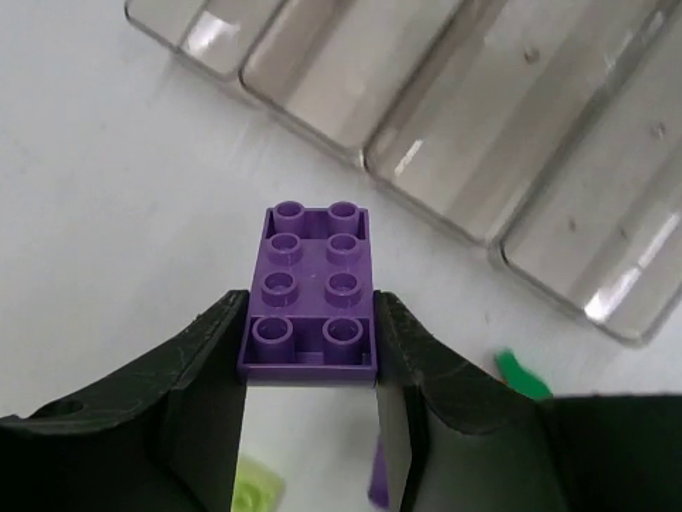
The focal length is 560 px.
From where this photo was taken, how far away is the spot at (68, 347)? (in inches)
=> 13.9 inches.
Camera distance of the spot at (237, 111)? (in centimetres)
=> 34.1 centimetres.
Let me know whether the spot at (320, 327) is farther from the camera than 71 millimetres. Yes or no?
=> Yes.
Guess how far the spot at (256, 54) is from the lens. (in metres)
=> 0.340 metres.
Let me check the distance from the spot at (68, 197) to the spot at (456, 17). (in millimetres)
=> 268 millimetres.
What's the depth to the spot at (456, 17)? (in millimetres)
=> 323 millimetres.
